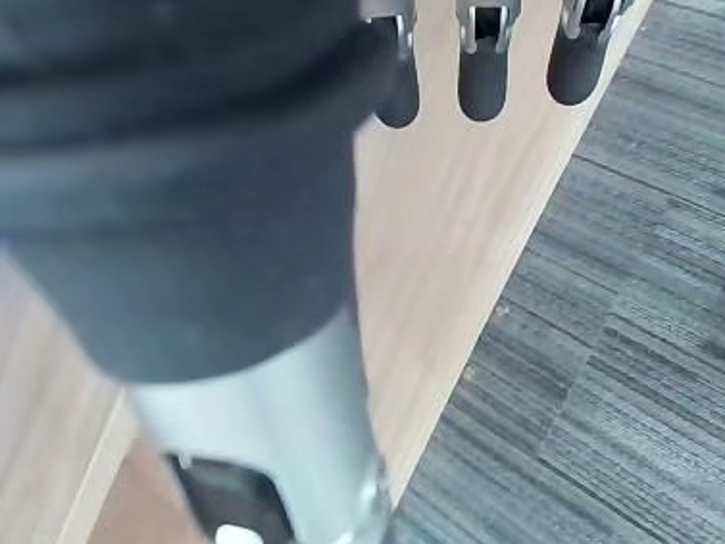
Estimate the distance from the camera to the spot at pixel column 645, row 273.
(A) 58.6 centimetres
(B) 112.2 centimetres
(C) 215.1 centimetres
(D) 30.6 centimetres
(A) 58.6 centimetres
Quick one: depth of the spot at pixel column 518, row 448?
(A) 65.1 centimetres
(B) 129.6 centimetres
(A) 65.1 centimetres
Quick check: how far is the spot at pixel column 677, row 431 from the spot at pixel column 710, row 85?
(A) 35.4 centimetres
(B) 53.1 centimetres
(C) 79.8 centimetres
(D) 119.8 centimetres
(A) 35.4 centimetres
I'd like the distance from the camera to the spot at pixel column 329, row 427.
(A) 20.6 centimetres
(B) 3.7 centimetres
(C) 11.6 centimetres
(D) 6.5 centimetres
(D) 6.5 centimetres
